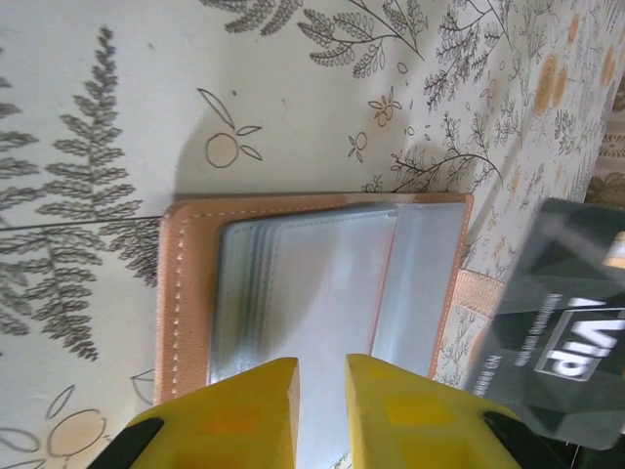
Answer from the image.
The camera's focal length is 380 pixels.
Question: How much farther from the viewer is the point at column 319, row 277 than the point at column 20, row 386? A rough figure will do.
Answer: approx. 4 centimetres

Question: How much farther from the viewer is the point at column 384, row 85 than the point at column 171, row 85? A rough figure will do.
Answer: approx. 5 centimetres

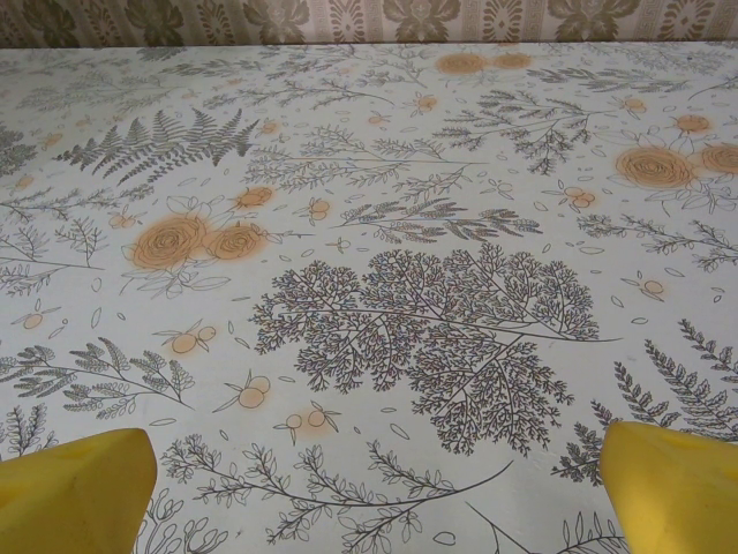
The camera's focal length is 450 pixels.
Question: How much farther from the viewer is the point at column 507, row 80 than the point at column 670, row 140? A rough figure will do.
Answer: approx. 7 centimetres

